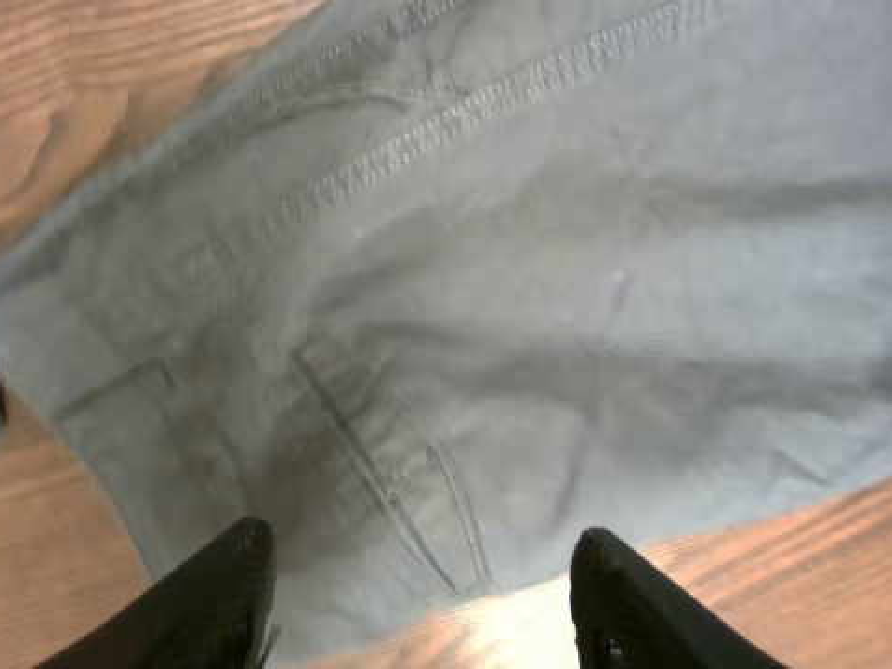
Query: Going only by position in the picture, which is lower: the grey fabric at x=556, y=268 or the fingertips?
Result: The fingertips
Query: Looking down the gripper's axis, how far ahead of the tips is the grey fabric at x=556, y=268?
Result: 18.0 cm
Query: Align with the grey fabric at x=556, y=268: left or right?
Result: Right
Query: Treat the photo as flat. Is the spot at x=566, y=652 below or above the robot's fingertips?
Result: Below
